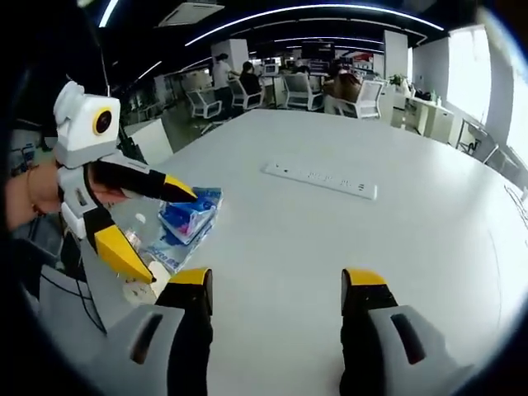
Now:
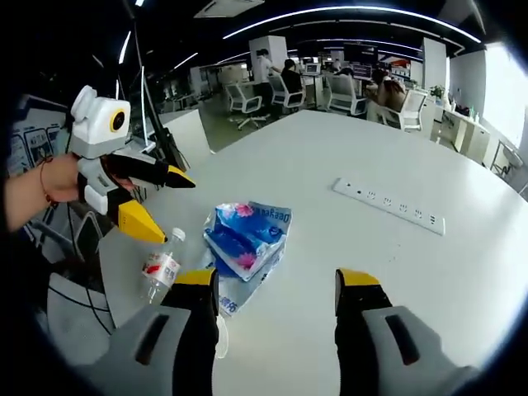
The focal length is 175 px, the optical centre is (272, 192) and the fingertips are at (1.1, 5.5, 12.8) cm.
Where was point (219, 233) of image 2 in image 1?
[169, 212]
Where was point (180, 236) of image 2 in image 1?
[141, 219]
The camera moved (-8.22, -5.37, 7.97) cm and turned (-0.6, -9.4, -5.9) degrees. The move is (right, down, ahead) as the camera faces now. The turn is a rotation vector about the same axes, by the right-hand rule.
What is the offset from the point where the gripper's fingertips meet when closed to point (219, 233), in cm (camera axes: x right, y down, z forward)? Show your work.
Same point in image 1: (169, 212)
Lens distortion: large, but it has little effect on this depth
Without the rotation = (169, 212) rotated by (0.6, 9.4, 5.9) degrees = (203, 200)
Disparity in y = 200 - 233 = -33 px
Pixels from centre = 200 - 192 = 8 px
Depth = (focal length * move down - pixels from centre * move ahead) / disparity = (175 * (-5.37) - 8 * 7.97) / (-33) = (-939.75 - 63.76) / (-33) = -1003.51 / (-33) = 30.4 cm
Right of the camera ~ -9.7 cm
Down from the camera ~ 7.6 cm
From the fingertips = (right, down, depth) - fingertips = (-9.7, 7.6, 30.4) - (1.1, 5.5, 12.8) = (-10.8, 2.1, 17.6) cm
Between the fingers? no
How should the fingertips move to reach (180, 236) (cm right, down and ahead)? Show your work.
Same point in image 1: (141, 219)
Lens distortion: too large to triangulate
Estimated depth ~ 29.4 cm
Right of the camera ~ -17.8 cm
Down from the camera ~ 8.4 cm
From the fingertips = (right, down, depth) - fingertips = (-17.8, 8.4, 29.4) - (1.1, 5.5, 12.8) = (-18.9, 2.9, 16.6) cm
Between the fingers? no
